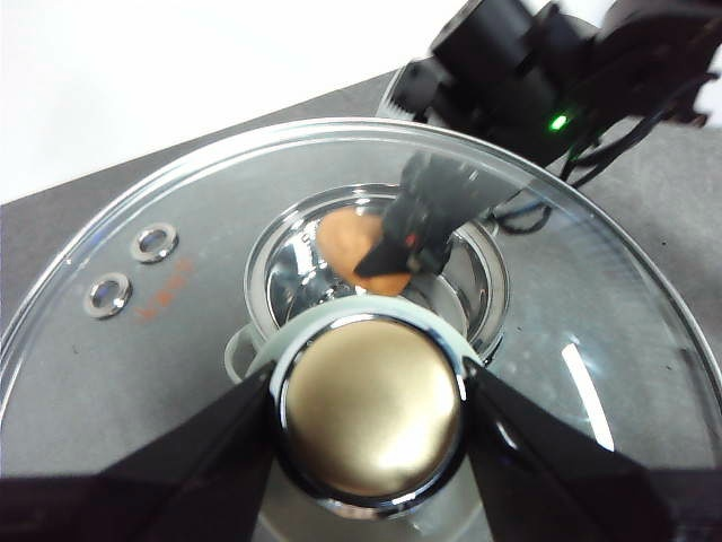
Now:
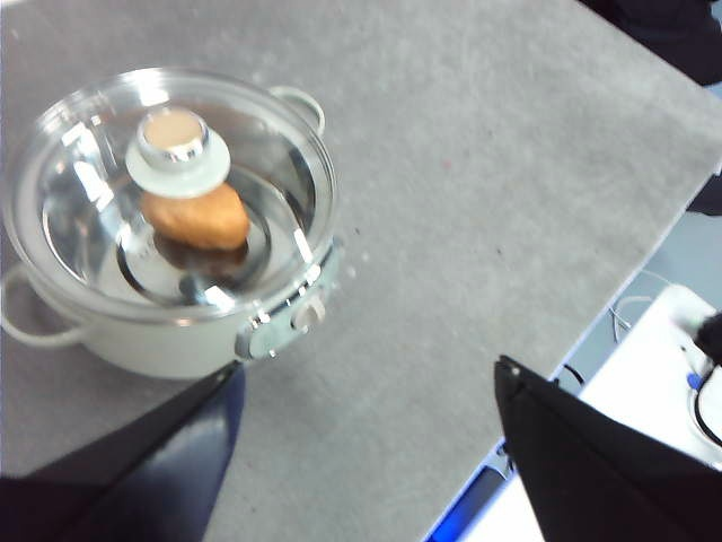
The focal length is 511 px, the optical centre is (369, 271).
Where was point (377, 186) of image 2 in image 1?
[542, 285]
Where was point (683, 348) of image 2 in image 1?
out of view
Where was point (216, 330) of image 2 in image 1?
hidden
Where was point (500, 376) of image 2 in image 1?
on the gripper
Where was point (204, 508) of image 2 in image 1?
on the gripper
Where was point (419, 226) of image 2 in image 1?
[584, 327]
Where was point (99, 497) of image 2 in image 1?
on the gripper
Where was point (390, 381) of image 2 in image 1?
hidden
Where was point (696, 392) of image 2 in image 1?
out of view
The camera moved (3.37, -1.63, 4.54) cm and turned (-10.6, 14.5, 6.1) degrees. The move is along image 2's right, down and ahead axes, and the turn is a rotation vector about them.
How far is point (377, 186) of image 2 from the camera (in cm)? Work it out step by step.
Same point in image 1: (542, 285)
Lens distortion: small
Without the rotation = (542, 285) rotated by (10.6, -14.5, -6.1) degrees = (403, 180)
Shift in x = 403 - 377 = 26 px
Pixels from centre = 403 - 369 = 34 px
Depth = (focal length * move right - pixels from centre * move ahead) / shift = (511 * 3.37 - 34 * 4.54) / 26 = (1722.07 - 154.36) / 26 = 1567.71 / 26 = 60.3 cm
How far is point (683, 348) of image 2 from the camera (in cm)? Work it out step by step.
Same point in image 1: out of view, so can't triangulate
Depth by eye: about 57.9 cm
